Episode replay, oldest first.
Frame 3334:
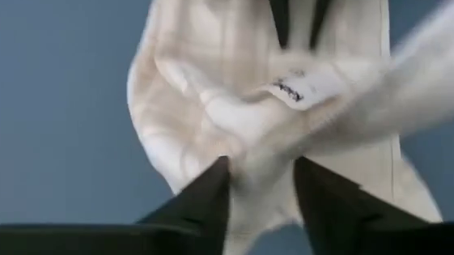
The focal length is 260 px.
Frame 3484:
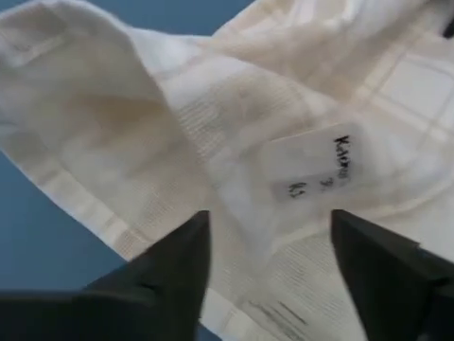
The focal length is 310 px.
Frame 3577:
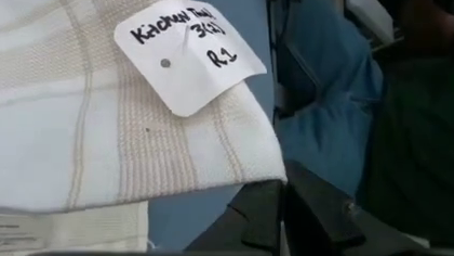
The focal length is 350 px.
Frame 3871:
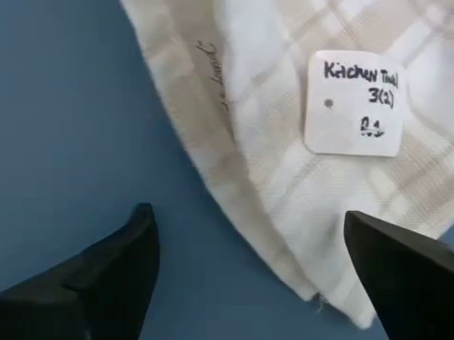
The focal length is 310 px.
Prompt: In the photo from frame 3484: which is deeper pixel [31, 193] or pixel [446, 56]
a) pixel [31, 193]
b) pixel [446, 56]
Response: b

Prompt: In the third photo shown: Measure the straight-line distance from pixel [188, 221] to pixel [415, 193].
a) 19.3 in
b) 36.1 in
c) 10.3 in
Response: a

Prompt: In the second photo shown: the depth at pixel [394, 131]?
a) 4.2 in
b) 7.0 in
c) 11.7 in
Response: b

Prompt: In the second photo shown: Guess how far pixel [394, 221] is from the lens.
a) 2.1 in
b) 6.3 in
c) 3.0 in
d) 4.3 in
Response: b

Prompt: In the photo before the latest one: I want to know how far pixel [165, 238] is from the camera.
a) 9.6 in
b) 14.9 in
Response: a

